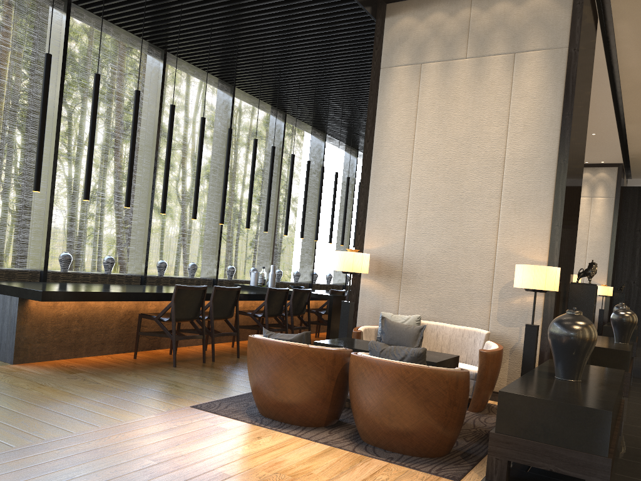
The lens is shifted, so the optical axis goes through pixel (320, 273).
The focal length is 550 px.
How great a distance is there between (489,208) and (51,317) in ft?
14.3

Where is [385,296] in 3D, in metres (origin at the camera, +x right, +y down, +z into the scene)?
(0.71, 0.25, 5.98)

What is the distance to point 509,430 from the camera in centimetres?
312

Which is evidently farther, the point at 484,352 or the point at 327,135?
the point at 327,135

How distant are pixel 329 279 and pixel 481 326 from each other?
283 inches

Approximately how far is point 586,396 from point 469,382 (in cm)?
67

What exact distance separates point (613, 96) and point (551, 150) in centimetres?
461

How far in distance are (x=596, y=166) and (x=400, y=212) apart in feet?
30.4

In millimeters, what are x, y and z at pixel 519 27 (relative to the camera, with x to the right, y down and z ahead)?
(1932, -2391, 5387)

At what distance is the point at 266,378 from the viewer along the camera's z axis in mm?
3816

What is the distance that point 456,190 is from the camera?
5635 mm

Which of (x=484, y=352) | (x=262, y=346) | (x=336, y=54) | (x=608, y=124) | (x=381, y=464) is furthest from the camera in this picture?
(x=608, y=124)

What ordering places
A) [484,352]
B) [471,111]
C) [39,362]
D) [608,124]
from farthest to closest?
[608,124], [471,111], [39,362], [484,352]

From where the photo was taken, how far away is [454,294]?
18.4ft

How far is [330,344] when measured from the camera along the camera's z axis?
446 cm

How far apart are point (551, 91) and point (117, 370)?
190 inches

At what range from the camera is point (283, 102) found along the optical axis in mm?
9618

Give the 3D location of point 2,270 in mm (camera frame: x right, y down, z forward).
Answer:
(-3497, -34, 6100)

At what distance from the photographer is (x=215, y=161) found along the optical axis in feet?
29.1

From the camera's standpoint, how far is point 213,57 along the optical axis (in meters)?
7.87

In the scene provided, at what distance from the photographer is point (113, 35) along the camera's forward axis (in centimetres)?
731

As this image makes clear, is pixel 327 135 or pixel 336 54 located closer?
pixel 336 54

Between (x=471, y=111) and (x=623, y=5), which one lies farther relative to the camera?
(x=623, y=5)
